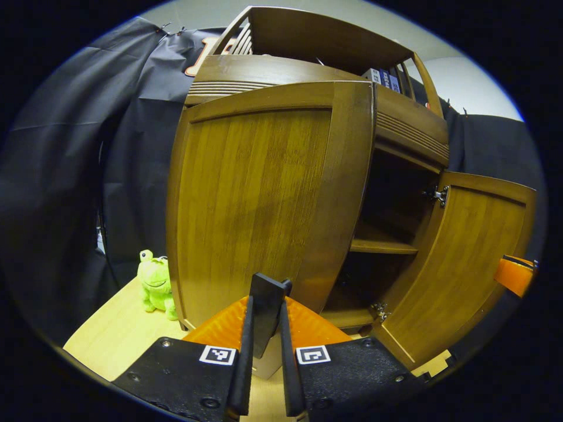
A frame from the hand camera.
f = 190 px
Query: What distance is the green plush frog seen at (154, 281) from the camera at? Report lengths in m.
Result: Roughly 0.370 meters from the viewpoint.
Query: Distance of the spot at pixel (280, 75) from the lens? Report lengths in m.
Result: It's about 0.227 meters away.
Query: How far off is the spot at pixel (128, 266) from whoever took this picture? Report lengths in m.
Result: The depth is 0.541 meters.
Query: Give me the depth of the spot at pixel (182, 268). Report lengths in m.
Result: About 0.279 meters.
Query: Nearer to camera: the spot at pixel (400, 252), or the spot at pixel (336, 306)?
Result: Looks like the spot at pixel (400, 252).
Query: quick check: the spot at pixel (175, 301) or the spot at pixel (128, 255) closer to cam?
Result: the spot at pixel (175, 301)
